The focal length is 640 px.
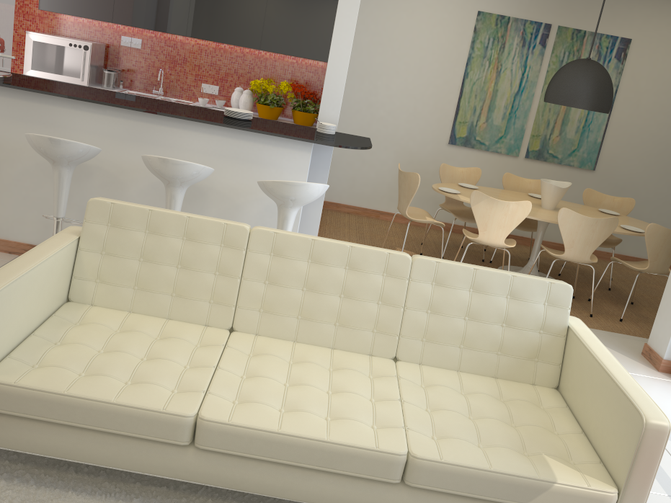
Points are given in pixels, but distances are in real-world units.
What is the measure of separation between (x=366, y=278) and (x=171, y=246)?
36.9 inches

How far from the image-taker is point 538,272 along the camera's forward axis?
252 inches

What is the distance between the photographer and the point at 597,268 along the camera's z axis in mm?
7294

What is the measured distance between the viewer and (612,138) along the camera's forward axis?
7323 mm

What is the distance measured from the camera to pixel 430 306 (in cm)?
306

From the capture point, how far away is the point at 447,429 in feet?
8.48

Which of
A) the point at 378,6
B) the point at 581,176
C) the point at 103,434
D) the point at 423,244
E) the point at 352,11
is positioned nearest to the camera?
the point at 103,434

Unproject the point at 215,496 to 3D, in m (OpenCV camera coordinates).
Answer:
(-0.48, 0.97, 2.60)

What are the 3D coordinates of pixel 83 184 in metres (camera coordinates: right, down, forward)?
(-1.76, -0.47, 4.41)

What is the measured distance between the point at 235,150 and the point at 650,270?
3739mm

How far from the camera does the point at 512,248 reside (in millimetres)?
7462

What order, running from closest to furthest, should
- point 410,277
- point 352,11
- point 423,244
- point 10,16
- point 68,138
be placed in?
1. point 410,277
2. point 68,138
3. point 352,11
4. point 10,16
5. point 423,244

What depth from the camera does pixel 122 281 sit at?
3001mm

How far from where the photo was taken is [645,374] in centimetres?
463

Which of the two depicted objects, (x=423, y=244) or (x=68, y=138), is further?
(x=423, y=244)

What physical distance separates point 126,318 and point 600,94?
4.59 meters

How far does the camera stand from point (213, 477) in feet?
7.92

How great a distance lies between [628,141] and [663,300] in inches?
124

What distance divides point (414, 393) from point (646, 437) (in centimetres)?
89

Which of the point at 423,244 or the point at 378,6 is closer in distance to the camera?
the point at 423,244

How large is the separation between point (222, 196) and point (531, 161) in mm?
4343

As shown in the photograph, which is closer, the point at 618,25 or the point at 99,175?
the point at 99,175

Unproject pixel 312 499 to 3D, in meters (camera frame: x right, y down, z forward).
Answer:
(-0.09, 0.91, 2.43)
